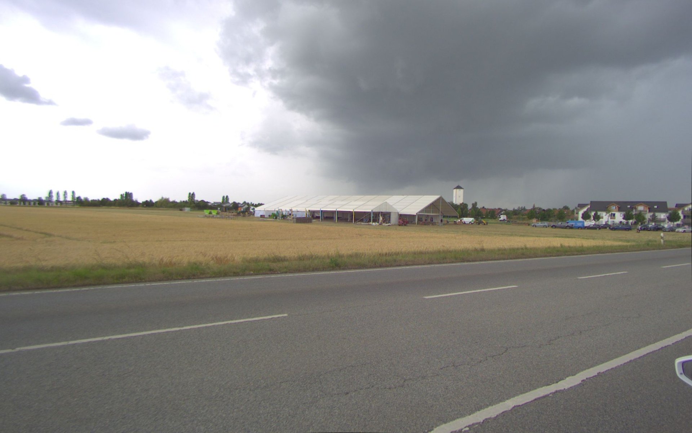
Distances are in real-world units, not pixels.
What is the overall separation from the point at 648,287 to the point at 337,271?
7535 mm

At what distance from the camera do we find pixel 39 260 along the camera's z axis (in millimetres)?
10764

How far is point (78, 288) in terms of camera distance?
23.4ft

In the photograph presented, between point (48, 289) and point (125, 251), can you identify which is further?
point (125, 251)

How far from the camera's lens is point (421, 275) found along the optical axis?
9.48 metres

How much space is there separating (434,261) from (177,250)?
987 centimetres

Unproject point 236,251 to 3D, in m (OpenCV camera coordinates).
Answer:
(-4.43, 1.22, 14.04)

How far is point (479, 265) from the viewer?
38.6ft

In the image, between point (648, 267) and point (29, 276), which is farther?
point (648, 267)

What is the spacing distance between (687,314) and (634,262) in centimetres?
886

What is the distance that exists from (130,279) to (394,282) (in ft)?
20.0

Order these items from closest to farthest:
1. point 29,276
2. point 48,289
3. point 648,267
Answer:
point 48,289 < point 29,276 < point 648,267

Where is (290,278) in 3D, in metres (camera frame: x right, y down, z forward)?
(-1.45, 1.41, 8.87)

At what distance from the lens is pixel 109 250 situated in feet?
43.7

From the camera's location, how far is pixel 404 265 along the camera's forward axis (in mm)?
11545

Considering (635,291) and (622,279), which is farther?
(622,279)

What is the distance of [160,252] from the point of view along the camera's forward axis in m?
13.0

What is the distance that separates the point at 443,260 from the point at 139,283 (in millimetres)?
9691

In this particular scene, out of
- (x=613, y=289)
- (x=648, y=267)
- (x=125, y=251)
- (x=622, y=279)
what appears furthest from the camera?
(x=125, y=251)

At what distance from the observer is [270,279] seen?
8.61 m

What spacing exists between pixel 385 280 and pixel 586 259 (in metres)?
10.1

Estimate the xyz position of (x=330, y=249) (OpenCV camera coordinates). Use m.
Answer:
(-0.81, 1.28, 15.58)

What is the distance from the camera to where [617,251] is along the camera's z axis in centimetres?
1822
